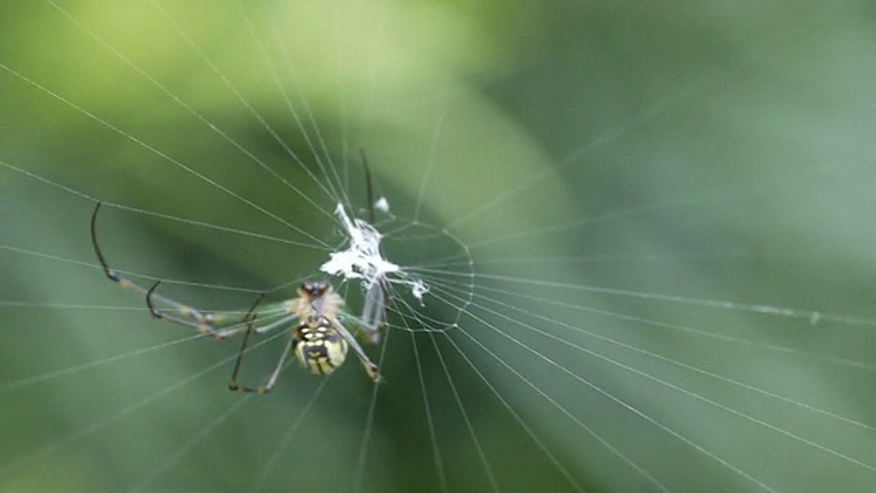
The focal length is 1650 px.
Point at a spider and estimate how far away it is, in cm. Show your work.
Location: (301, 310)
Endpoints: (107, 277), (375, 340)
Size in pixels = sqrt((375 - 107)^2 + (340 - 277)^2) = 275 px
Real size ≈ 2.3 cm
Distance = focal length * real size / size in pixels = 1650 * 2.3 / 275 = 13.8 cm
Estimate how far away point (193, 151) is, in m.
0.12
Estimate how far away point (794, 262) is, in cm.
14.4
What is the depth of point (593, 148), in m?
0.14
